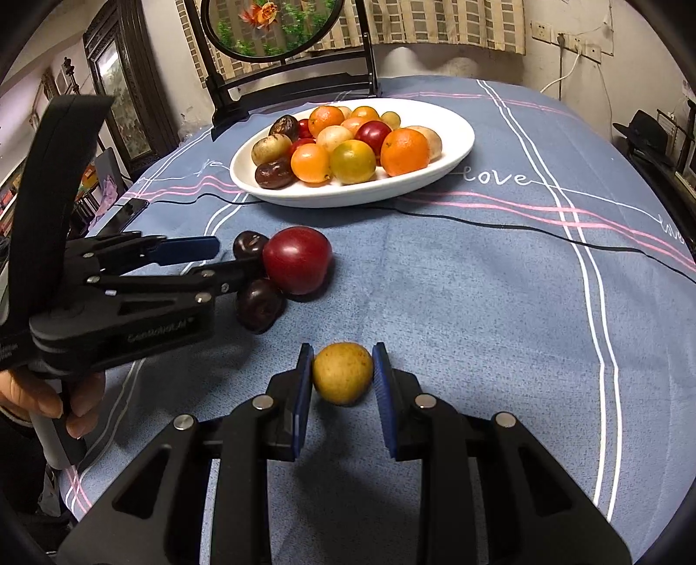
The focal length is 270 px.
The breadth of the red fruit at pixel (298, 256) is about 4.0cm.
Along the camera's viewing axis, the red fruit at pixel (298, 256) is 14.5cm out.
Taking depth into account, the red fruit at pixel (298, 256) and the black phone at pixel (134, 207) are 39.6cm apart.
